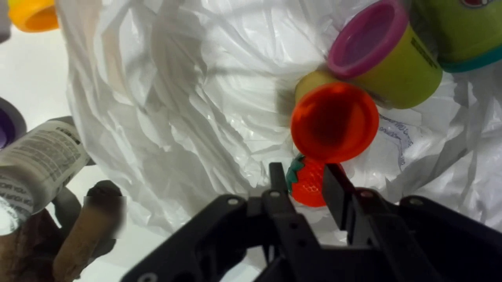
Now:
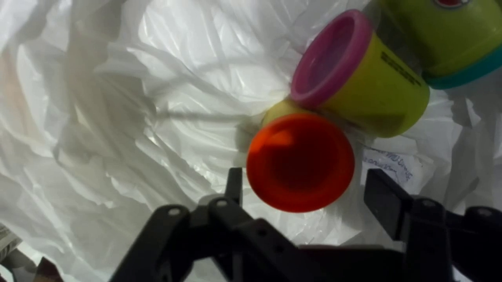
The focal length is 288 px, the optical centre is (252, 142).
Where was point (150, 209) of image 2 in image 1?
[199, 157]
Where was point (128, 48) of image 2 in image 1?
[188, 12]
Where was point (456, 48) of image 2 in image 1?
[471, 41]
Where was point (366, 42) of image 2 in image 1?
[403, 29]
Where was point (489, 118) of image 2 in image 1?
[483, 99]
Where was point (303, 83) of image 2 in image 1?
[339, 57]
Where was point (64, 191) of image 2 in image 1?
[141, 132]
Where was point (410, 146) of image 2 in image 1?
[416, 118]
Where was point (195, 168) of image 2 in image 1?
[232, 123]
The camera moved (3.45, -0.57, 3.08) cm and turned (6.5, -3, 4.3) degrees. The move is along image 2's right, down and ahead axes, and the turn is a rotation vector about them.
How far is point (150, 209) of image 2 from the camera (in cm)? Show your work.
In image 1: (199, 157)
Lens distortion: small
Without the rotation = (199, 157) rotated by (-6.5, 3, -4.3) degrees = (216, 193)
Disparity in x = 216 - 150 = 66 px
Pixels from centre = 216 - 252 = -36 px
Depth = (focal length * move right - pixels from centre * move ahead) / disparity = (288 * 3.45 - (-36) * 3.08) / 66 = (993.6 - (-110.88)) / 66 = 1104.48 / 66 = 16.7 cm
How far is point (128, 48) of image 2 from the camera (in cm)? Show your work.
In image 1: (188, 12)
Lens distortion: small
Without the rotation = (188, 12) rotated by (-6.5, 3, -4.3) degrees = (198, 55)
Disparity in x = 198 - 128 = 70 px
Pixels from centre = 198 - 252 = -54 px
Depth = (focal length * move right - pixels from centre * move ahead) / disparity = (288 * 3.45 - (-54) * 3.08) / 70 = (993.6 - (-166.32)) / 70 = 1159.92 / 70 = 16.6 cm
